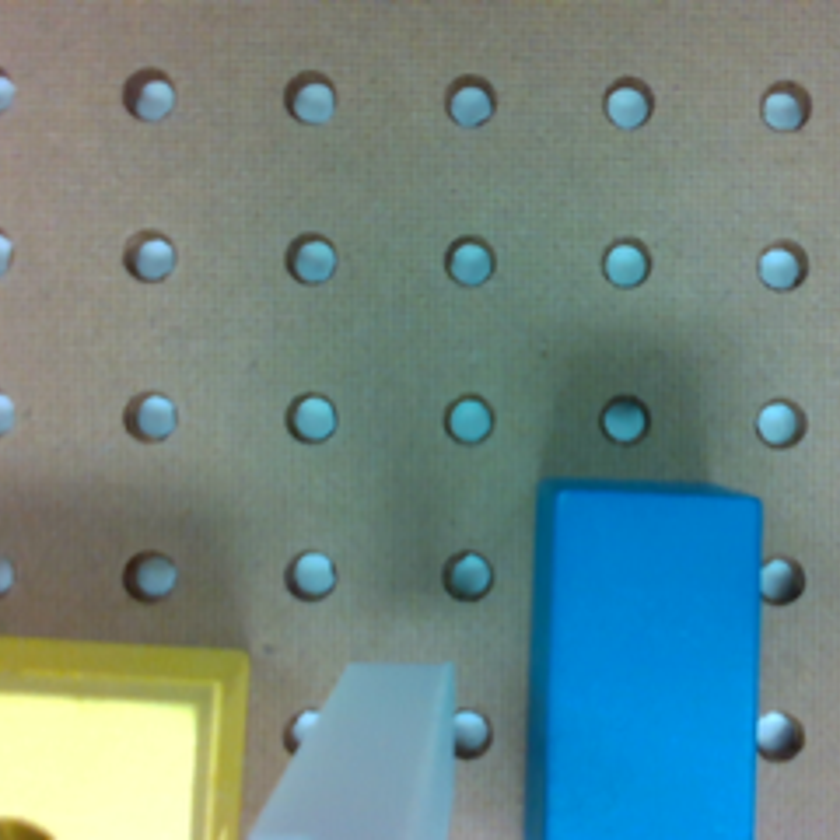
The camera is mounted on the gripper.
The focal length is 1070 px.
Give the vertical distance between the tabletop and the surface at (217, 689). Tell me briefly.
It's 0.8 inches up.
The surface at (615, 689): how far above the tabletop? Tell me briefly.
It's 1.2 inches up.
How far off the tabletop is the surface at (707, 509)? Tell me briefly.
It's 1.2 inches up.
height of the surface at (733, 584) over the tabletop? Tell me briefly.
It's 1.2 inches up.
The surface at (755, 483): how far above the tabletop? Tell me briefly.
Its height is 0.0 inches.
